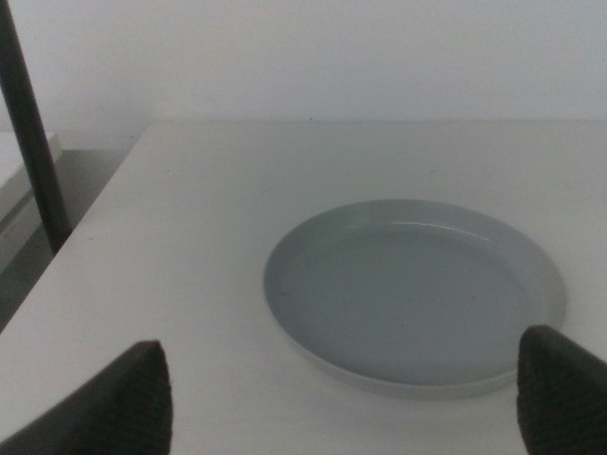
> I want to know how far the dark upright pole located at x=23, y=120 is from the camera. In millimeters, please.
399 mm.
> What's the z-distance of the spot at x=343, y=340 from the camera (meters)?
0.339 m.
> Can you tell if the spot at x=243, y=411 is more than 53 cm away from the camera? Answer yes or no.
No.
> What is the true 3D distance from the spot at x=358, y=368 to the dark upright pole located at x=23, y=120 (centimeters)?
27.8 cm.
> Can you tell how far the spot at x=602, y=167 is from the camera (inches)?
20.7 in.
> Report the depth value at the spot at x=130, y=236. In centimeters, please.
45.0 cm.
